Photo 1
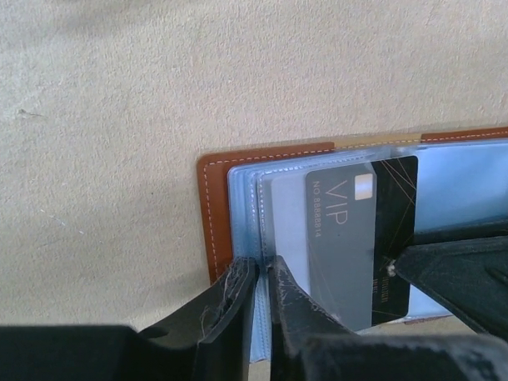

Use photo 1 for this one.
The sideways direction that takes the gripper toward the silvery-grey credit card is right.
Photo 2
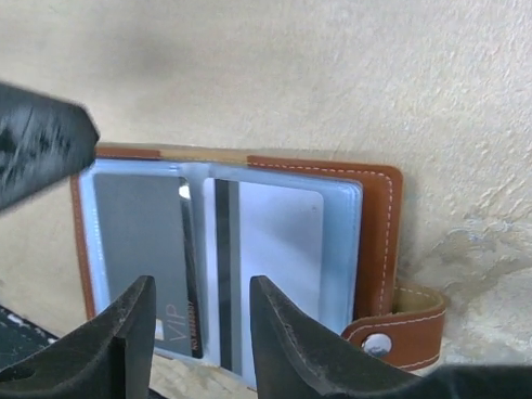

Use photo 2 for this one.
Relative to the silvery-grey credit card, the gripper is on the right.
